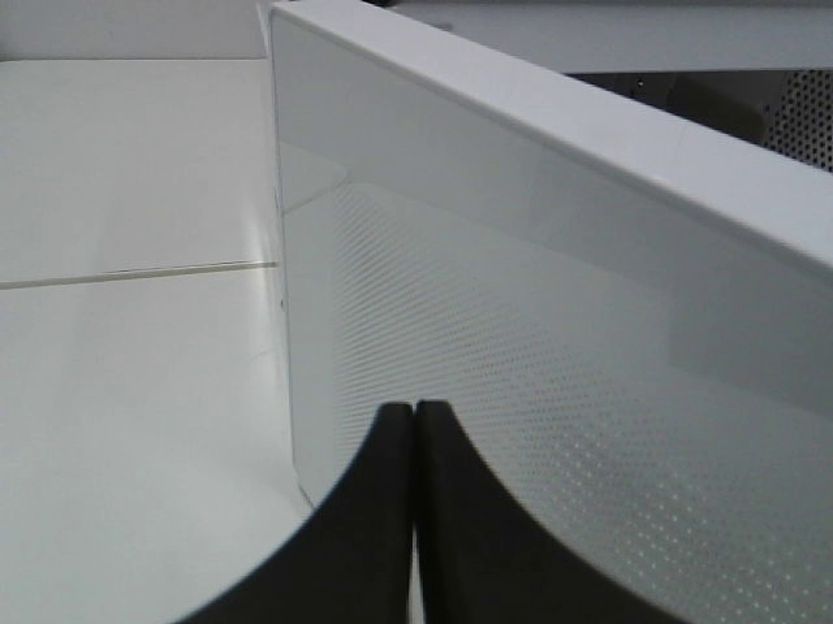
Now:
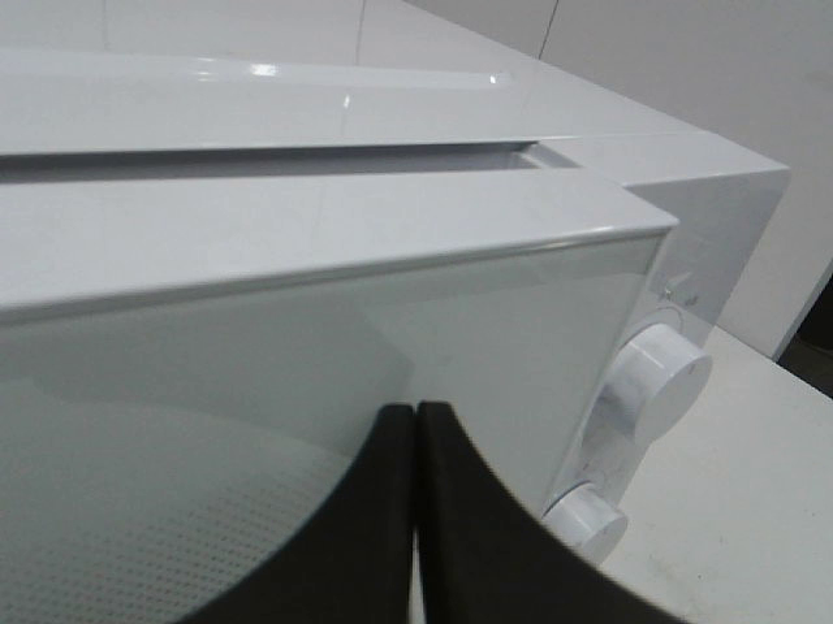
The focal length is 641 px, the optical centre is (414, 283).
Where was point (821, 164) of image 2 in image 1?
out of view
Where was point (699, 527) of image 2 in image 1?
out of view
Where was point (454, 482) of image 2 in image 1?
on the gripper
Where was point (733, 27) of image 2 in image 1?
out of view
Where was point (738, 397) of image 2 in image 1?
out of view
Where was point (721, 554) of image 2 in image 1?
out of view
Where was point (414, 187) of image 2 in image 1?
out of view
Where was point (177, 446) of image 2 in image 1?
out of view
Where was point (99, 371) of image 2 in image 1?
out of view
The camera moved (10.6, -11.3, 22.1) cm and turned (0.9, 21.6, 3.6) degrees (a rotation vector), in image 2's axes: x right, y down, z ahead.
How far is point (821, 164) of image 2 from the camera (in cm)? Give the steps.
Same point in image 1: out of view, so can't triangulate
Depth by eye ≈ 57.6 cm
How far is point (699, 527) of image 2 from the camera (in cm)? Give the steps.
Same point in image 1: out of view, so can't triangulate
Depth by eye ≈ 44.2 cm
